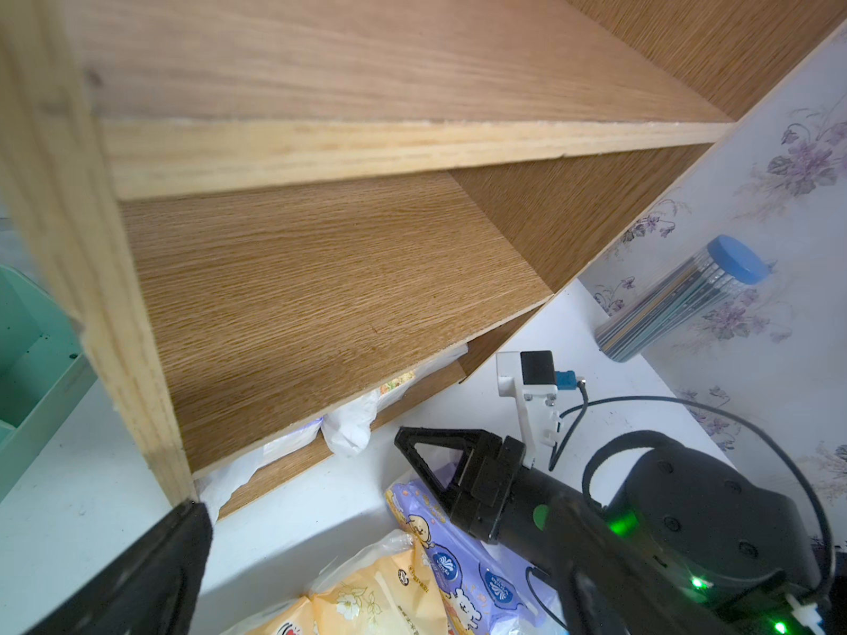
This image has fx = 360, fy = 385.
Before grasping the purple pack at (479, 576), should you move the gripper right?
yes
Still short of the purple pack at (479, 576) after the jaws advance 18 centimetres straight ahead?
no
